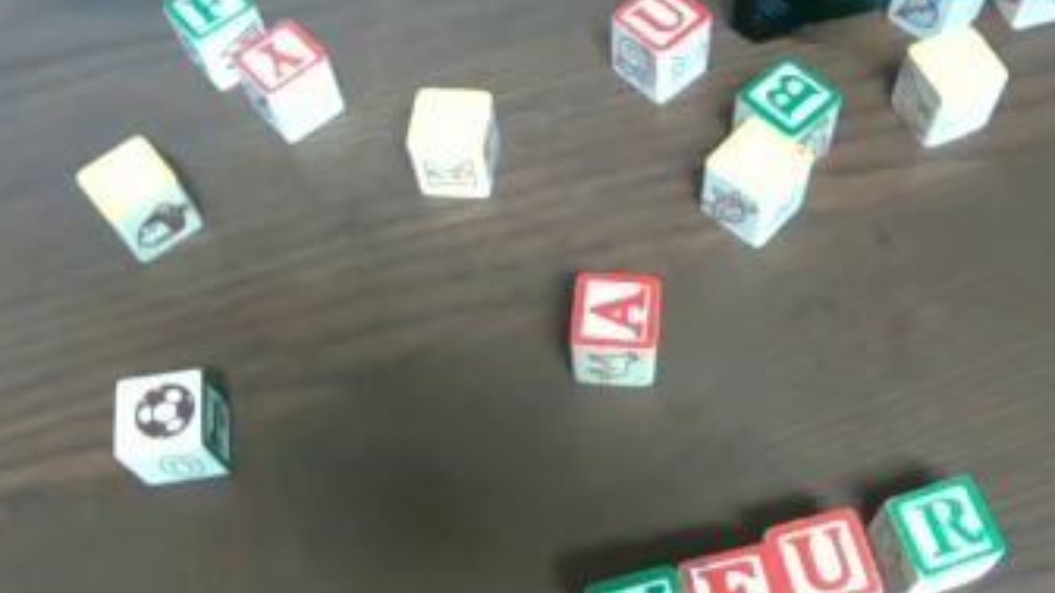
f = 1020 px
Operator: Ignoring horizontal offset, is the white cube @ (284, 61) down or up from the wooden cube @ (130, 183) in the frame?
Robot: up
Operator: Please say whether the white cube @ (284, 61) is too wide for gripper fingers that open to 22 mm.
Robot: yes
